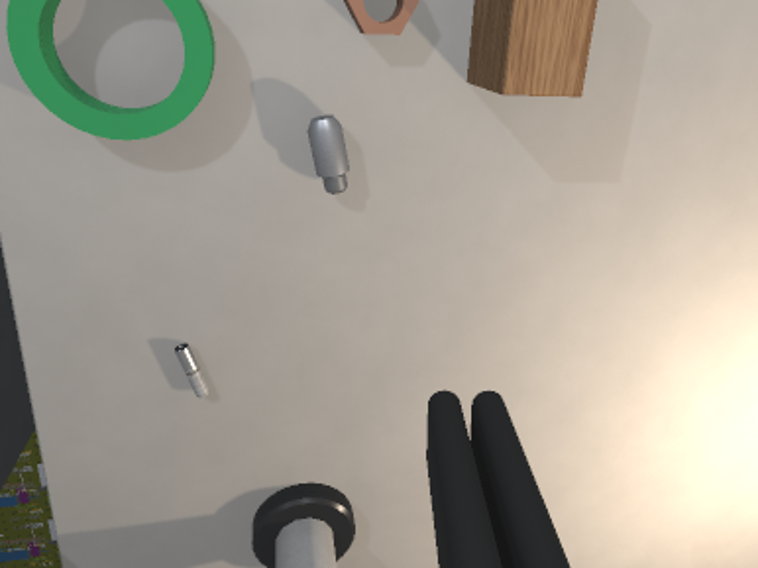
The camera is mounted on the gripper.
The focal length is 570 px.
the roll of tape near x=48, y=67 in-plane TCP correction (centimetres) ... left 20.8; up 9.7
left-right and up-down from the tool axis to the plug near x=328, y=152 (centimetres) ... left 5.6; up 4.7
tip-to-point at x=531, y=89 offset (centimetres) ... right 6.7; up 8.5; forward 22.5
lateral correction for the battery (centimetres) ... left 16.4
